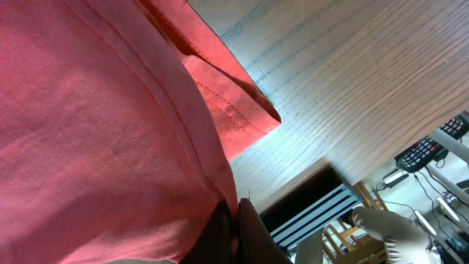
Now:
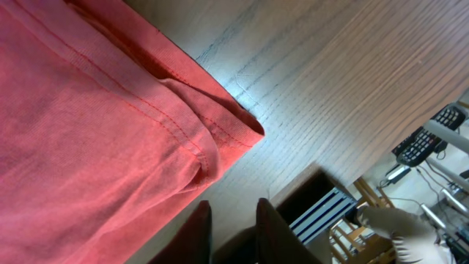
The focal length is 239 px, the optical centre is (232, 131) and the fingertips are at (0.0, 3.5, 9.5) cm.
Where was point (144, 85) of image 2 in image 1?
[166, 60]
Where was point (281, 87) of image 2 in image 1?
[303, 75]
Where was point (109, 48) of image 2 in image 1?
[134, 16]
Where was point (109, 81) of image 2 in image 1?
[130, 53]
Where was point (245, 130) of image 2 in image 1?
[263, 115]
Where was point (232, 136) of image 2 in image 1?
[249, 121]
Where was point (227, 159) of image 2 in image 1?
[240, 145]
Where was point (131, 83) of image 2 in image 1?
[152, 58]
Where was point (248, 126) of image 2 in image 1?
[267, 112]
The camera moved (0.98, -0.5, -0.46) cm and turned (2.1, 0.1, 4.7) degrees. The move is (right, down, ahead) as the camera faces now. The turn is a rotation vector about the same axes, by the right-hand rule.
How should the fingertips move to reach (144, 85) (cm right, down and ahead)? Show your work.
In image 1: (166, 60)
Lens distortion: small
With the camera's turn undone = (166, 60) rotated by (-2.1, -0.1, -4.7) degrees = (161, 75)
Shift in x = 161 - 144 = 17 px
Pixels from centre = 161 - 232 = -71 px
Depth = (focal length * move right - pixels from centre * move ahead) / shift = (239 * 0.98 - (-71) * (-0.46)) / 17 = (234.22 - 32.66) / 17 = 201.56 / 17 = 11.9 cm
Right of the camera = (x - centre x) * depth / focal length = (144 - 232) * 11.9 / 239 = -4.4 cm
Down from the camera = (y - centre y) * depth / focal length = (85 - 131) * 11.9 / 239 = -2.3 cm
From the fingertips = (right, down, depth) - fingertips = (-4.4, -2.3, 11.9) - (0.0, 3.5, 9.5) = (-4.4, -5.8, 2.4) cm
Would closing now pinch that exact spot? no
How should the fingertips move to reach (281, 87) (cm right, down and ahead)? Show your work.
In image 1: (303, 75)
Lens distortion: small
With the camera's turn undone = (303, 75) rotated by (-2.1, -0.1, -4.7) degrees = (298, 79)
Shift in x = 298 - 281 = 17 px
Pixels from centre = 298 - 232 = 66 px
Depth = (focal length * move right - pixels from centre * move ahead) / shift = (239 * 0.98 - 66 * (-0.46)) / 17 = (234.22 - (-30.36)) / 17 = 264.58 / 17 = 15.6 cm
Right of the camera = (x - centre x) * depth / focal length = (281 - 232) * 15.6 / 239 = 3.2 cm
Down from the camera = (y - centre y) * depth / focal length = (87 - 131) * 15.6 / 239 = -2.9 cm
From the fingertips = (right, down, depth) - fingertips = (3.2, -2.9, 15.6) - (0.0, 3.5, 9.5) = (3.2, -6.4, 6.1) cm
Would closing now pinch that exact spot? no
